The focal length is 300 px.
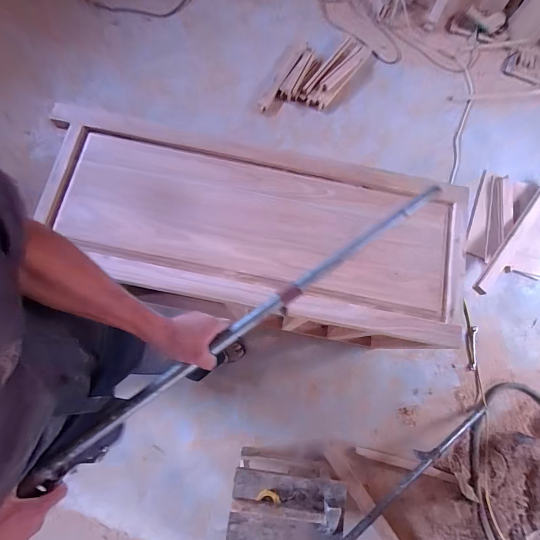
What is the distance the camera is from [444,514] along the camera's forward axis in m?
1.107

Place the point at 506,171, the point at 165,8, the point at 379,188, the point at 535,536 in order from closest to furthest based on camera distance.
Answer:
the point at 379,188, the point at 535,536, the point at 506,171, the point at 165,8

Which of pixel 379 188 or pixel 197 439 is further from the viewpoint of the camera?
pixel 197 439

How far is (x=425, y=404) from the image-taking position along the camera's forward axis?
124.8 centimetres

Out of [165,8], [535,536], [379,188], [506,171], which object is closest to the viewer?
[379,188]

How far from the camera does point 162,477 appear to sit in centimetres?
115.5

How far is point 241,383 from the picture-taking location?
1.281 metres

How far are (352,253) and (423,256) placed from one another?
1.031 ft

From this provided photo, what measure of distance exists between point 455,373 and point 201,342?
49.77 inches

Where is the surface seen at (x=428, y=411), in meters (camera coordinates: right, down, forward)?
(0.690, 0.618, 1.240)

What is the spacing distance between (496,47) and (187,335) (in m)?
2.350

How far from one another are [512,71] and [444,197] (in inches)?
60.27

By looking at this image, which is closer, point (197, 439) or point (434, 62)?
point (197, 439)

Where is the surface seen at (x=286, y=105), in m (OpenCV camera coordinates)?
(0.100, -0.987, 1.839)

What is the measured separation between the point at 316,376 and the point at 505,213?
1.211 meters

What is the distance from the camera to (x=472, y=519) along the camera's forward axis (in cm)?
111.2

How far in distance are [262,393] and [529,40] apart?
7.892ft

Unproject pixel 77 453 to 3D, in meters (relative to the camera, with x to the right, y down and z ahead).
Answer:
(-0.304, 0.290, 0.457)

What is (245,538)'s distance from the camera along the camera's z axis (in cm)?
85.6

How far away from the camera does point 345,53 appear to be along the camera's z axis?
174.1cm

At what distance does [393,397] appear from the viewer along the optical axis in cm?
124.8

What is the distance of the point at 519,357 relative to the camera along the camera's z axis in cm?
129.9

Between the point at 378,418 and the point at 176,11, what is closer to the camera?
the point at 378,418
